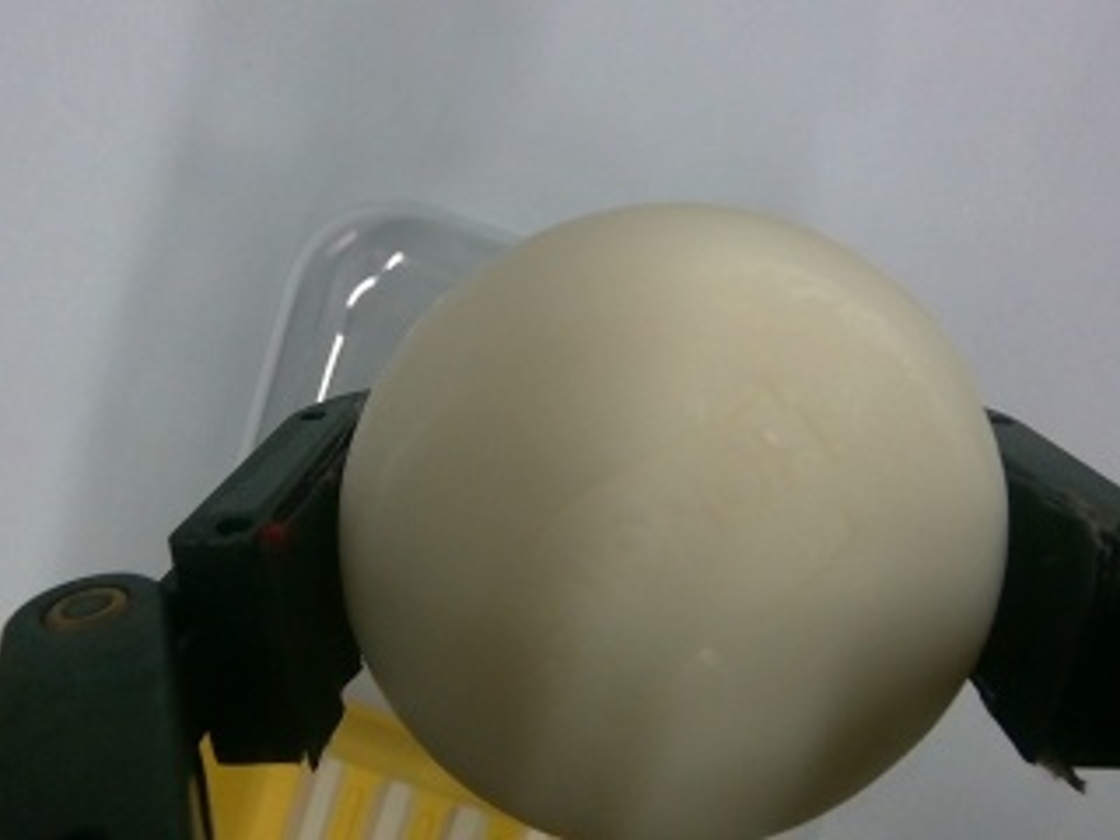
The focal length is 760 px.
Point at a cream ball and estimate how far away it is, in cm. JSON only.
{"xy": [673, 498], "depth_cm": 6.7}
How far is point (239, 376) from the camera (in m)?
0.173
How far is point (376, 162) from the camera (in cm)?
16.4
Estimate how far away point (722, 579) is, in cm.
6.8
